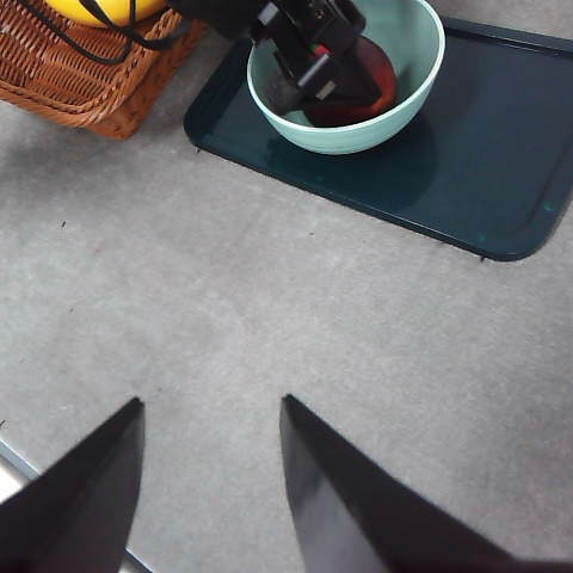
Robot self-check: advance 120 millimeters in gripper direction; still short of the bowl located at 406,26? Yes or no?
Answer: Yes.
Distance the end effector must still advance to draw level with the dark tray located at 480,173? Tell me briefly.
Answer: 235 millimeters.
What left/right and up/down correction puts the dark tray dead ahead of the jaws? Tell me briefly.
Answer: The offset is 168 millimeters right and 15 millimeters up.
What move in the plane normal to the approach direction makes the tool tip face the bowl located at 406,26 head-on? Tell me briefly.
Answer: Slide 127 millimeters right and 101 millimeters up.
